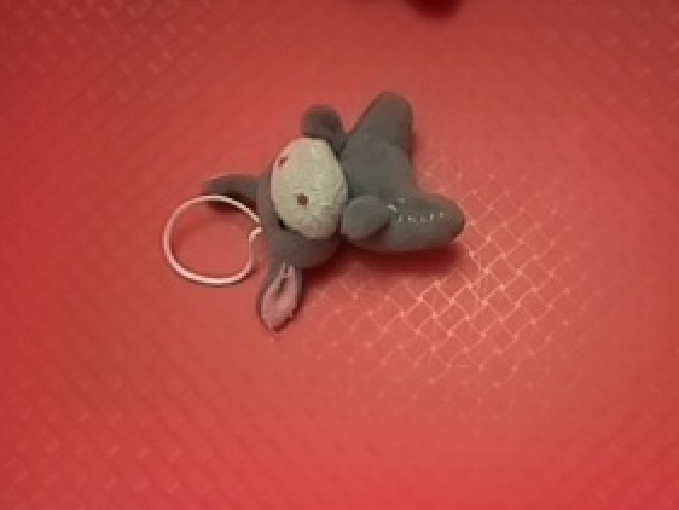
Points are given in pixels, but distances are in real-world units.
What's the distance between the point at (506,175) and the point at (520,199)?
About 1.1 cm
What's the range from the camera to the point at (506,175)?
About 31.1 cm
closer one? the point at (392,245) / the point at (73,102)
The point at (392,245)
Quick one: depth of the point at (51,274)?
About 32.7 cm
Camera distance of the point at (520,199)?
About 30.8 cm
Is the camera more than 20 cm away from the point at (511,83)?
Yep
